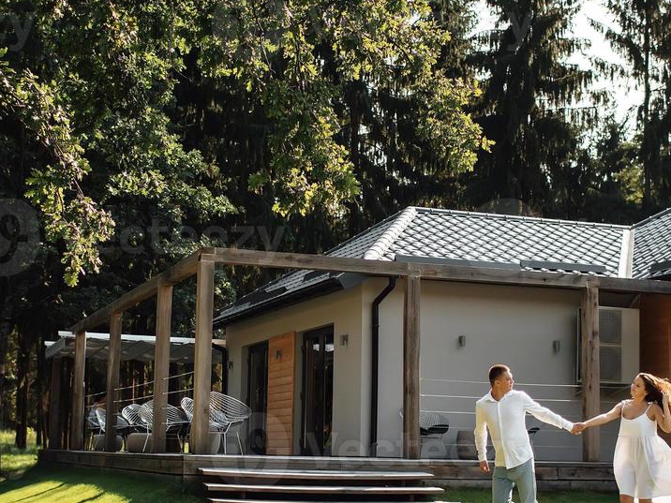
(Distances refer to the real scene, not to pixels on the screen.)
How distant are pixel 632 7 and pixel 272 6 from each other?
2944 cm

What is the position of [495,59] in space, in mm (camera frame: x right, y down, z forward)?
(4981, -5992, 34874)

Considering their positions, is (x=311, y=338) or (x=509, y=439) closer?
(x=509, y=439)

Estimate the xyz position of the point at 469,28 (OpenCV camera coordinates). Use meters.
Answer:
(4.31, -7.15, 35.85)

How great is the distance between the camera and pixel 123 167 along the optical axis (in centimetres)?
1498

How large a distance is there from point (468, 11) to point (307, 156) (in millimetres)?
27607

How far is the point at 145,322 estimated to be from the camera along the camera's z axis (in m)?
31.2

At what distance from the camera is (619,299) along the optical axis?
19273 mm

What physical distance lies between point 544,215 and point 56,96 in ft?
87.7

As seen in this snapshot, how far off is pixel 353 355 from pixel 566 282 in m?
3.77

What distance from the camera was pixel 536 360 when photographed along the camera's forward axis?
18558 mm

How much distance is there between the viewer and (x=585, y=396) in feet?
52.9

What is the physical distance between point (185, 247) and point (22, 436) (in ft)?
76.0

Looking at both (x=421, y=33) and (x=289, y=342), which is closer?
(x=421, y=33)

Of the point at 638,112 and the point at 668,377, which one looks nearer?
the point at 668,377

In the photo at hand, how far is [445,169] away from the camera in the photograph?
33.9 ft

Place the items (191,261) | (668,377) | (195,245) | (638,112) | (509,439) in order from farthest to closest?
(638,112)
(195,245)
(668,377)
(191,261)
(509,439)

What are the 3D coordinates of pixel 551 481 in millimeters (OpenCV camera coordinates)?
(3035, 3243, 15641)

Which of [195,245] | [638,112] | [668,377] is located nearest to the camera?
[668,377]

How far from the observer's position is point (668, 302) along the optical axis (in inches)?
730

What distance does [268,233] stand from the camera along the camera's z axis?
1230 inches

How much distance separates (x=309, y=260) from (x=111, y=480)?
4.58 meters

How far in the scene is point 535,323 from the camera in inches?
733
